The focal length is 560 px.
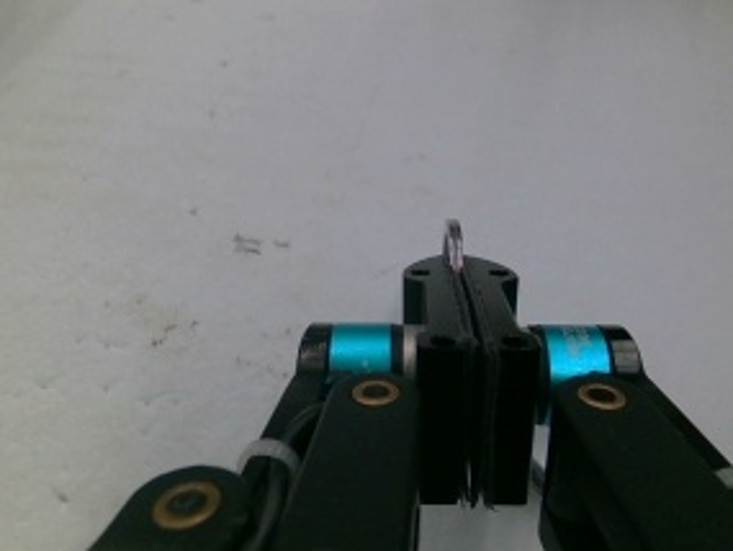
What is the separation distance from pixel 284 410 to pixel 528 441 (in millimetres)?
35

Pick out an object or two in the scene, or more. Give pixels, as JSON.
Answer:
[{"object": "ring", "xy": [451, 240]}]

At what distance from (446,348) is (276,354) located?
6.9 cm

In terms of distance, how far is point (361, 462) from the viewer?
0.060m

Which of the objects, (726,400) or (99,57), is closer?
(726,400)

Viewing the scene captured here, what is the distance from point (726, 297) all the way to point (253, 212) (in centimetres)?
13.4

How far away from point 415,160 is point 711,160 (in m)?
0.096

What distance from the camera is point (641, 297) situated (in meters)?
0.146

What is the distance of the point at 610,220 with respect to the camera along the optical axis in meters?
0.160

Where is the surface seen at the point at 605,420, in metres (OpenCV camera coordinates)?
(0.029, 0.017, 0.065)

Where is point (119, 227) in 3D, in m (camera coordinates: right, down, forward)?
(-0.070, -0.014, 0.163)

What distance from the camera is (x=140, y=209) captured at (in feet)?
0.546

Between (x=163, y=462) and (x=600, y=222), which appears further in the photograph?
(x=600, y=222)

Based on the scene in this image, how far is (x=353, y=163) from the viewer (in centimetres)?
17.5

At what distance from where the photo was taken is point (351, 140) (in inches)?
7.12

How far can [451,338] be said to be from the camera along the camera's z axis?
82 millimetres

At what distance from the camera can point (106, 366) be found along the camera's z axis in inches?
5.48

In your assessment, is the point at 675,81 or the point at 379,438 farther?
the point at 675,81
